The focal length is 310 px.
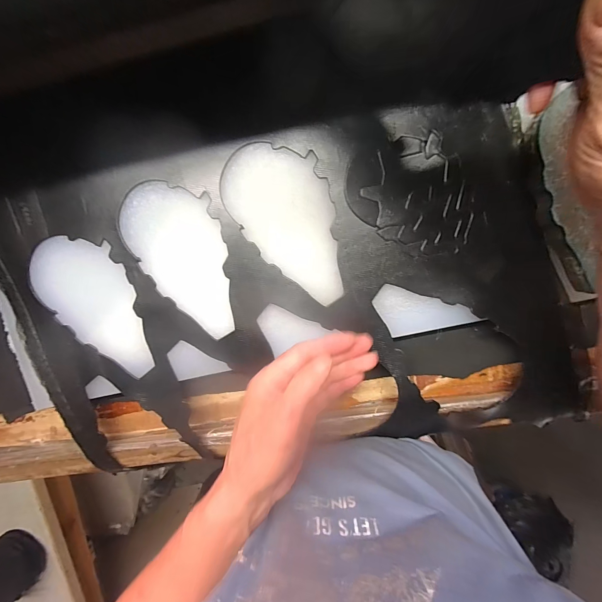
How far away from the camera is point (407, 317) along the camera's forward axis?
32.4 centimetres

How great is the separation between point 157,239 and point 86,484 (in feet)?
3.962

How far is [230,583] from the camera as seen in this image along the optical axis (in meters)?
0.206

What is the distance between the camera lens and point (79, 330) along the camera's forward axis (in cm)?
33.0

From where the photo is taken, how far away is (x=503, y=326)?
1.050 feet

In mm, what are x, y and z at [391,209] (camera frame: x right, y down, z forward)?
(90, -91, 313)

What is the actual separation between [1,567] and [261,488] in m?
0.806

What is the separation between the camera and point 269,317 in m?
0.325

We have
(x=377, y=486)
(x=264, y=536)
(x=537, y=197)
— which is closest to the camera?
(x=264, y=536)

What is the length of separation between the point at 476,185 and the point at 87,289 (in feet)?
1.363

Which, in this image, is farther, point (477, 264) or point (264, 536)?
point (477, 264)

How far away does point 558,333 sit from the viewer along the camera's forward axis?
0.324 metres

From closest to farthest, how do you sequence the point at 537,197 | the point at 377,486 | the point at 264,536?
the point at 264,536
the point at 377,486
the point at 537,197

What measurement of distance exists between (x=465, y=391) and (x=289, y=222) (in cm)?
28.2

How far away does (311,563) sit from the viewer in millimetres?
213

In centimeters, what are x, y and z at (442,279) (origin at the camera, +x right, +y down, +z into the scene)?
(14.1, -2.2, 31.6)

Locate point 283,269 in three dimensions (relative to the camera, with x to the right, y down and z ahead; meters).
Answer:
(-0.019, -0.032, 0.320)

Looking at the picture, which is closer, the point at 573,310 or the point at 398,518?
the point at 398,518

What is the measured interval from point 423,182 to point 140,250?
0.299m

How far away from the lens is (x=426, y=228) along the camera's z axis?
0.315 m

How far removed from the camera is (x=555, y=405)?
1.075ft

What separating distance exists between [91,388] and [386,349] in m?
0.331

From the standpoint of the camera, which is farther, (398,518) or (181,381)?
(181,381)
